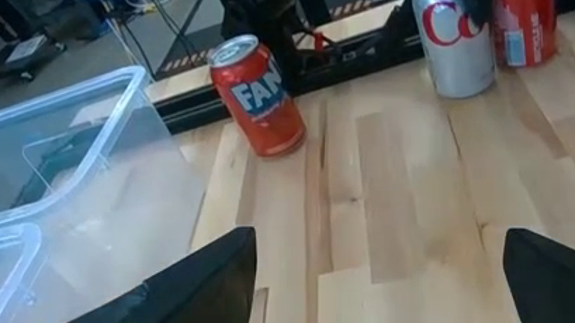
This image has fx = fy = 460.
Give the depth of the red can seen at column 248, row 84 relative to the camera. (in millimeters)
about 438 mm
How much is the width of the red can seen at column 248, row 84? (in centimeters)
about 5.9 cm
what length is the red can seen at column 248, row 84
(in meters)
about 0.129 m
